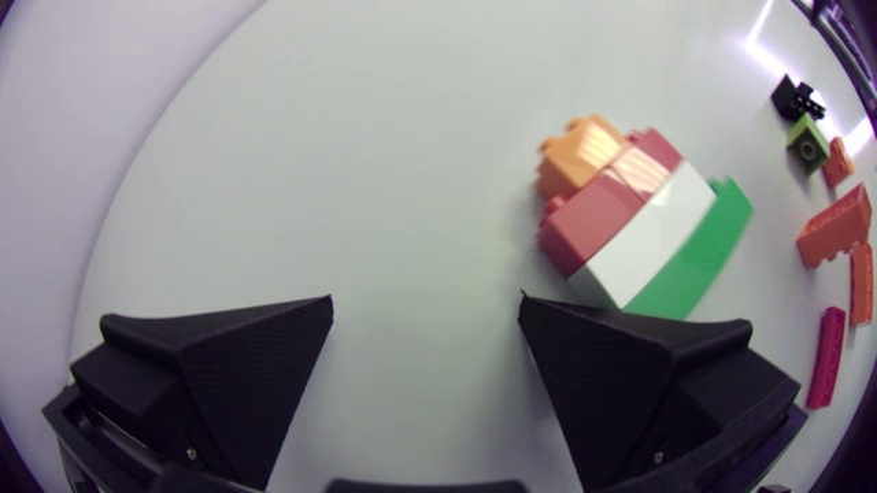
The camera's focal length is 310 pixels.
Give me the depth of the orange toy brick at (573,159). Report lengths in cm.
approximately 9.8 cm

